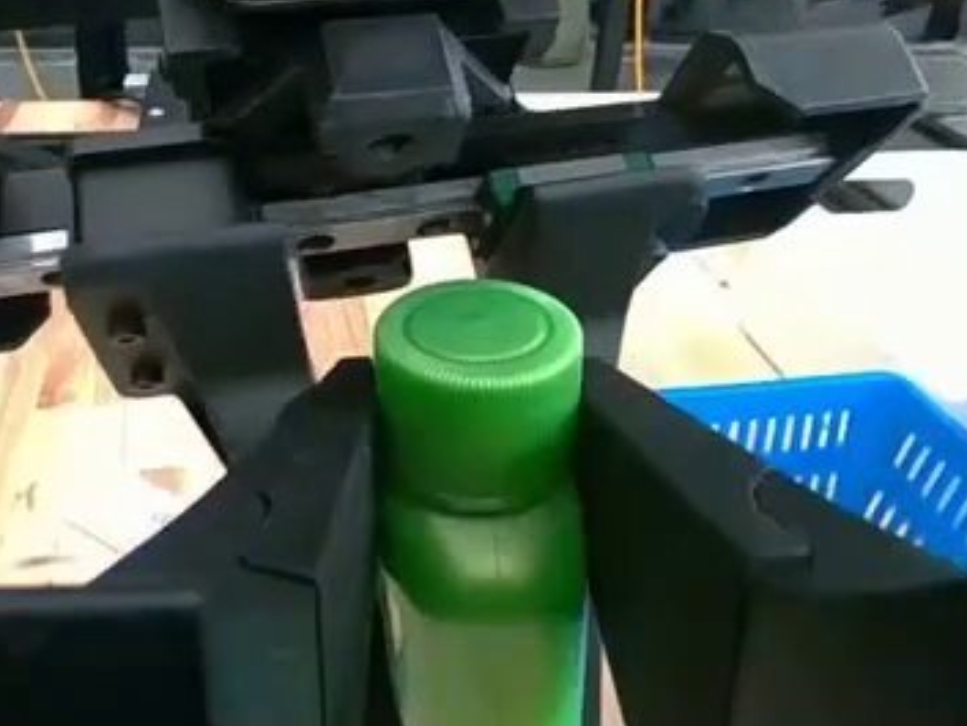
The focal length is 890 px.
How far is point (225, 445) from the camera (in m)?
0.125
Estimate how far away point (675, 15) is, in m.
3.152
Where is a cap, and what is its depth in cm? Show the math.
Position in the image: (475, 335)
Edges: (478, 280), (478, 510)
Span in the image = 510 - 280 = 230 px
True span: about 2.5 cm
Depth = focal length * true span / span in the image = 890 * 2.5 / 230 = 9.7 cm
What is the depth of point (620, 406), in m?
0.088
